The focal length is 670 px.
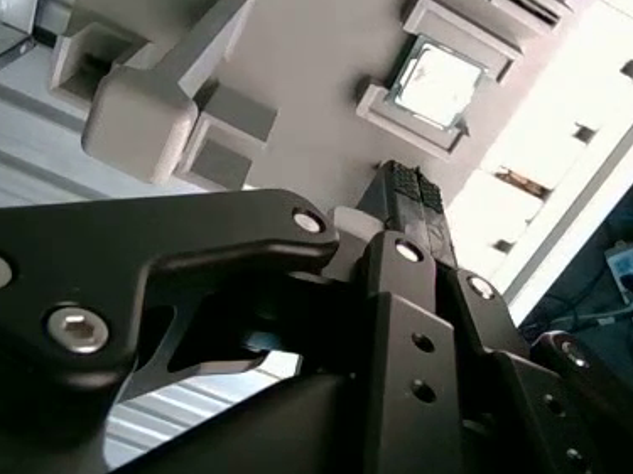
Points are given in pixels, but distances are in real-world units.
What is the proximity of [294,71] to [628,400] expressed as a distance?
0.864 ft

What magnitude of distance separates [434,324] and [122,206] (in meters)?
0.05

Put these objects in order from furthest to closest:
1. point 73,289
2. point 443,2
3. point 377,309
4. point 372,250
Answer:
point 443,2
point 372,250
point 377,309
point 73,289

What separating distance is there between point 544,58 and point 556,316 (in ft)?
3.92

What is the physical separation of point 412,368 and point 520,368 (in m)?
0.02

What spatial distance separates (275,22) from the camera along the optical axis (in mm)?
330

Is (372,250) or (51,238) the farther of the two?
(372,250)

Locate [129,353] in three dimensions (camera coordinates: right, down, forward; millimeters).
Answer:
(-20, 13, 74)

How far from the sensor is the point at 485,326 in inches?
4.57

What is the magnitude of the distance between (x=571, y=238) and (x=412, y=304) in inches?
12.16

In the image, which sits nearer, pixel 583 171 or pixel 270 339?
pixel 270 339

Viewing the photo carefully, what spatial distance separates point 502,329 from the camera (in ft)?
0.39

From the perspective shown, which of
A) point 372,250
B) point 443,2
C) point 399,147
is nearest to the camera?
point 372,250

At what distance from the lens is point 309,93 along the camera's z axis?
34.7 cm

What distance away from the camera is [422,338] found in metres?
0.10

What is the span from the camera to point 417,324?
0.323 ft

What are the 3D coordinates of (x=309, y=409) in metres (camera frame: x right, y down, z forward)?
(-0.001, 0.021, 0.083)

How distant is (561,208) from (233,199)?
0.30 m

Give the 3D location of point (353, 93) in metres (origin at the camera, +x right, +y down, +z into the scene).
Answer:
(0.020, -0.073, 0.345)

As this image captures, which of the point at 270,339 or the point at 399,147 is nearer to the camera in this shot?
the point at 270,339

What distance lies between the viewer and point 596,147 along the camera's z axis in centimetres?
35.3

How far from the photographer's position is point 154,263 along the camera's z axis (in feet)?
0.29

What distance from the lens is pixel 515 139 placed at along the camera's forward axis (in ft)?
1.17
